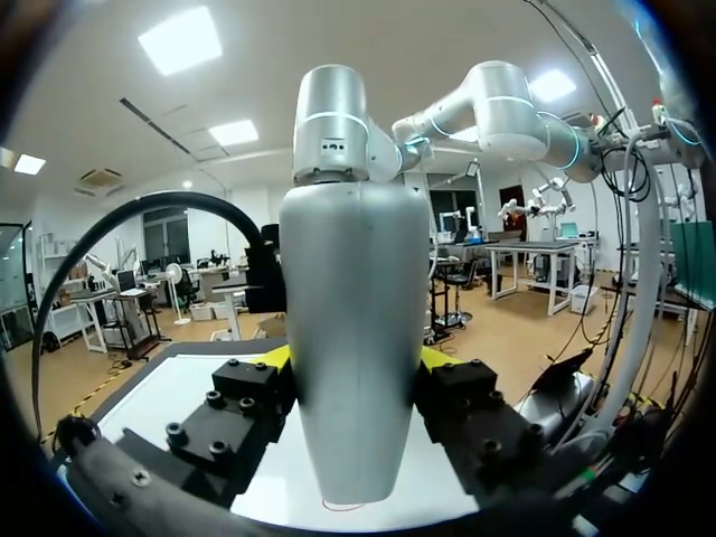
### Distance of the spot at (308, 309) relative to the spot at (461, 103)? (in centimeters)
roughly 50.0 centimeters

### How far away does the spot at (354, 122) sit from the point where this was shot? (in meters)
0.249 meters from the camera.

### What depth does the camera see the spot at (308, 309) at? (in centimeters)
Looks like 7.6 centimeters.

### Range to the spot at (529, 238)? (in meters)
It's 4.730 meters away.

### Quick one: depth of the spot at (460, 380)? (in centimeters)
Its depth is about 7.0 centimeters.

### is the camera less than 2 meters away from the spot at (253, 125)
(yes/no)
no

